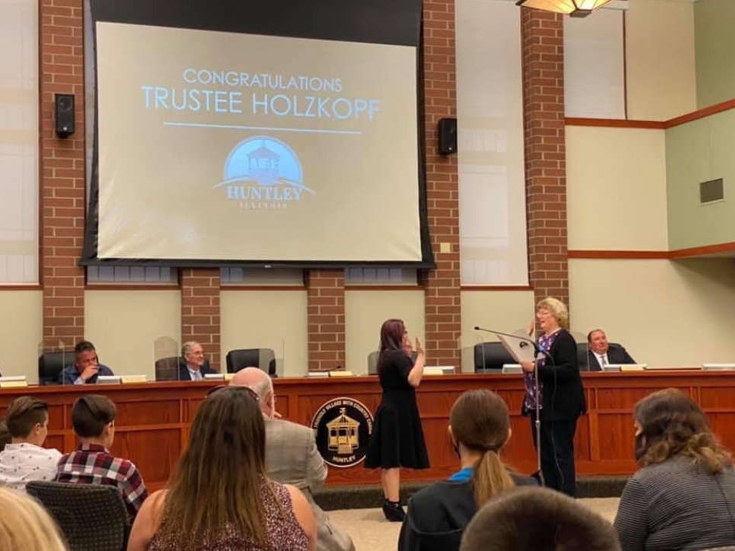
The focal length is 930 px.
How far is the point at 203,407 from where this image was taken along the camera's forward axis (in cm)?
231

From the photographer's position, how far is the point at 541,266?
33.2 ft

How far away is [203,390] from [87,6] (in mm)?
4335

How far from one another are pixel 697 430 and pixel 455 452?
0.70 metres

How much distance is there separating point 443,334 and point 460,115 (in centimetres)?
242

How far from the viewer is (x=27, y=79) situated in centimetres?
876

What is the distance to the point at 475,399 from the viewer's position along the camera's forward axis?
264 centimetres

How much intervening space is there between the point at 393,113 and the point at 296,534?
7700 mm

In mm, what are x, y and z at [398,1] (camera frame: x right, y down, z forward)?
(324, -2863, 9684)

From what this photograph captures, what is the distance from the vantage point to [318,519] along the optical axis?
3.21 metres

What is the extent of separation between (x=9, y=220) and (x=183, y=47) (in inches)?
91.8

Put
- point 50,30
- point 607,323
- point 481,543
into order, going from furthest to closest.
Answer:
point 607,323, point 50,30, point 481,543

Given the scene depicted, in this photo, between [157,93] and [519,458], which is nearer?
[519,458]

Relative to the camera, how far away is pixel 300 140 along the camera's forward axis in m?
9.28

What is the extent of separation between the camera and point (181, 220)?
885 centimetres

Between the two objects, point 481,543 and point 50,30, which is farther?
point 50,30

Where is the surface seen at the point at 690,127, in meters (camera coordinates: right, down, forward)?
(3.62, -1.66, 10.39)

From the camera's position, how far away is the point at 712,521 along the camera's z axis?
2494 millimetres

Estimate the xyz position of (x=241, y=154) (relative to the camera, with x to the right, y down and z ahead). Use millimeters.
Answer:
(-1241, -1196, 9117)

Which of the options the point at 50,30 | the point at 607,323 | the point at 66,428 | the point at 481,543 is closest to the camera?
the point at 481,543

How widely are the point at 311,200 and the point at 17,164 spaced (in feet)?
9.23

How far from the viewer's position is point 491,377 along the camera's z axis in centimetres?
719

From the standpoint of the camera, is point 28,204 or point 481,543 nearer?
point 481,543
